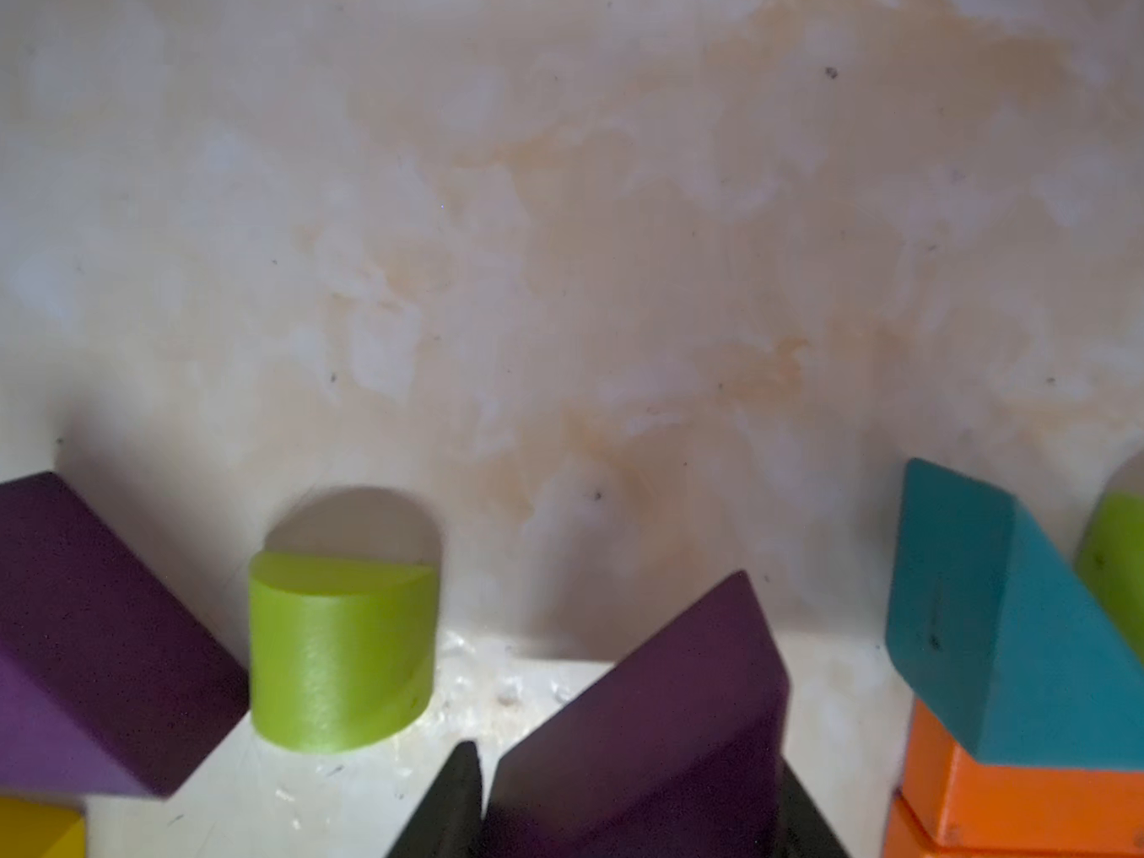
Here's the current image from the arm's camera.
**To get to the lime-green block @ (341,616) in this view, which way must the teal block @ (1010,650) slide, left or right? Return JSON.**
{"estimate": "left"}

**Find the purple triangle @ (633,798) in the image. Is the lime-green block @ (341,616) to the right or left of it? Return JSON.**
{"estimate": "left"}

**Is the 1.5 cm opening of the gripper too small for the lime-green block @ (341,616)? Return JSON.**
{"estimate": true}

**Is the purple triangle located up or down from the lime-green block @ (341,616), as seen in the picture? Return JSON.**
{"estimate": "down"}

